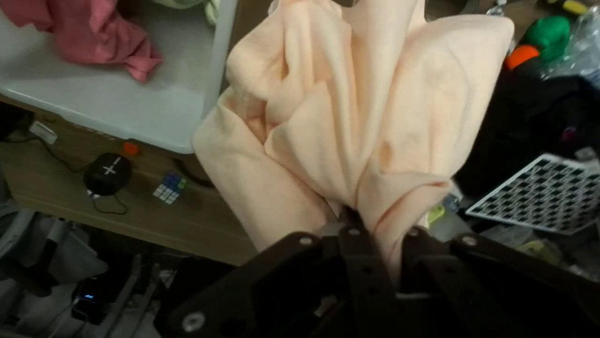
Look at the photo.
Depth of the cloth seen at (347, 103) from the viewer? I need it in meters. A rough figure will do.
~0.14 meters
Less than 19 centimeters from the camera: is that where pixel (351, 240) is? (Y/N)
Y
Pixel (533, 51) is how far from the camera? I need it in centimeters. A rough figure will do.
~60 centimeters
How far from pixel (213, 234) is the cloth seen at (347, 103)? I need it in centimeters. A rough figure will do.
~107 centimeters
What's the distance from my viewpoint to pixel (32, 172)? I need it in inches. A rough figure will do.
~41 inches
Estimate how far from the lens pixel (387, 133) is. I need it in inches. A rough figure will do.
~5 inches
